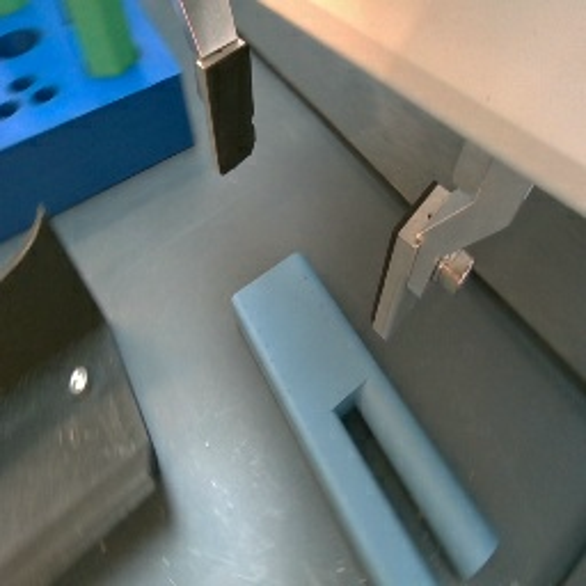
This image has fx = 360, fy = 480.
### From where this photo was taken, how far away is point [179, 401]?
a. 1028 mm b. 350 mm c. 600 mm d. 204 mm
d. 204 mm

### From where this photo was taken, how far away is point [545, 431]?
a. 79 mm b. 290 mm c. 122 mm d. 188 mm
d. 188 mm

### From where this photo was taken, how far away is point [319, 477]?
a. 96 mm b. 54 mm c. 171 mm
c. 171 mm

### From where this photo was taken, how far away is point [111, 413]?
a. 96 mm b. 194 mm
b. 194 mm

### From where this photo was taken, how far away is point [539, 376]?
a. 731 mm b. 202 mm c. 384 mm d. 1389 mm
b. 202 mm

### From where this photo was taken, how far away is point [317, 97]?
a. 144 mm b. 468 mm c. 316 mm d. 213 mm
c. 316 mm

